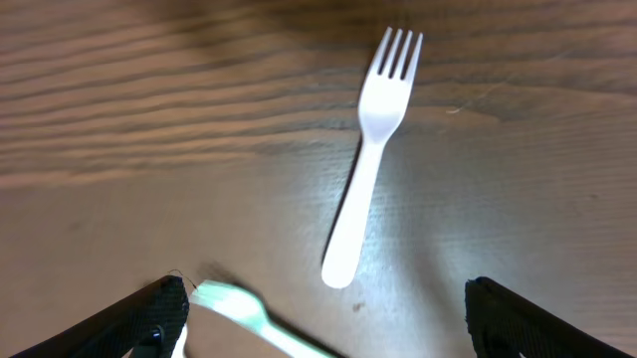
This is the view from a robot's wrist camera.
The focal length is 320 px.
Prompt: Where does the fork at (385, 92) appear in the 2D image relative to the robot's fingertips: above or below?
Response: Above.

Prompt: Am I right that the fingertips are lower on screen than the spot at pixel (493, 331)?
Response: No.

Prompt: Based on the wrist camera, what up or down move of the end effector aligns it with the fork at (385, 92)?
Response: Up: 3.8 centimetres.

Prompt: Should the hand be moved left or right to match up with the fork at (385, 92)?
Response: Right.

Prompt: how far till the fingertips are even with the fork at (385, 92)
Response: 10.5 centimetres.

